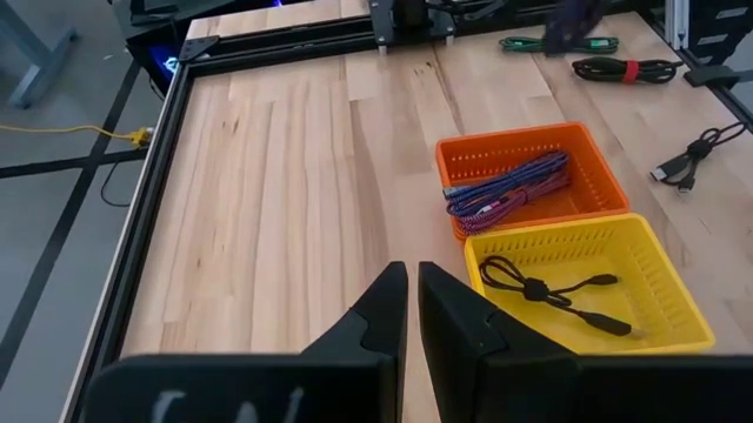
Exercise: find the lateral displacement from the fingertips to the yellow basket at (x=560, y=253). Measure in millimetres. 157 mm right
How far ahead of the fingertips is the yellow basket, measured along the gripper's pointing direction? Measure in millimetres. 222 mm
